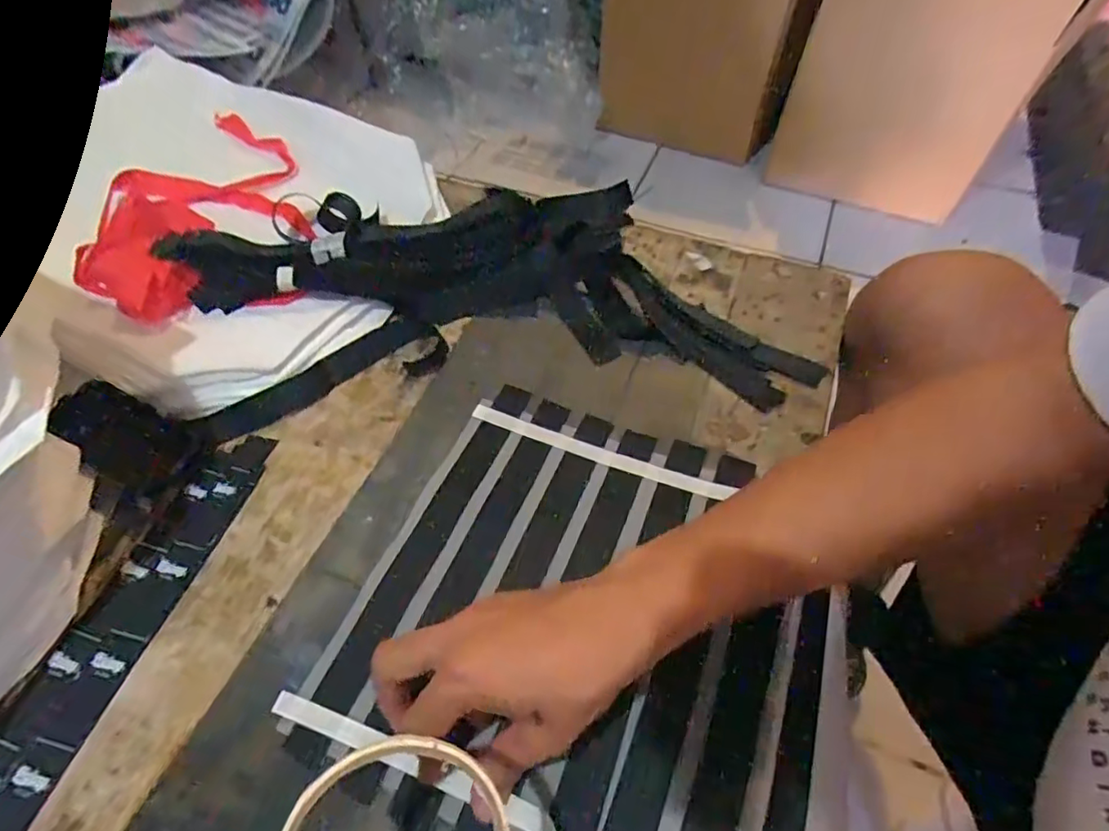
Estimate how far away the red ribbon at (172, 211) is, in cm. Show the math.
Endpoints: (78, 286), (293, 157)
Actual span ≈ 23.9 cm
Span in pixels = √((293 - 78)² + (286 - 157)²) = 251 px
Focal length ≈ 580 px
Distance from the camera = focal length · actual span / span in pixels = 580 · 23.9 / 251 = 55.2 cm
